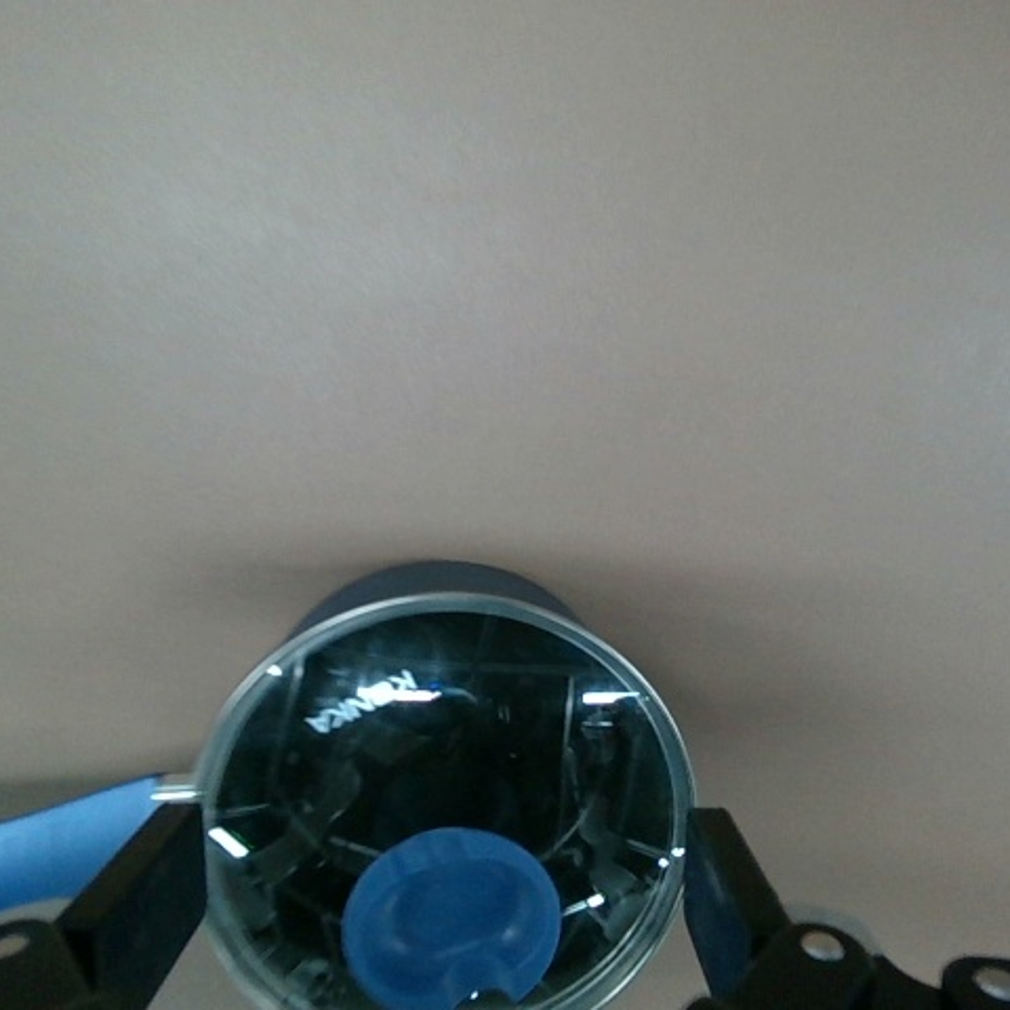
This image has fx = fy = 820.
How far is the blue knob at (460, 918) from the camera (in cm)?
23.5
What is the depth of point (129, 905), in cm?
12.0
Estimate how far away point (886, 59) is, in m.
0.338
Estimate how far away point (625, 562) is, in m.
0.362
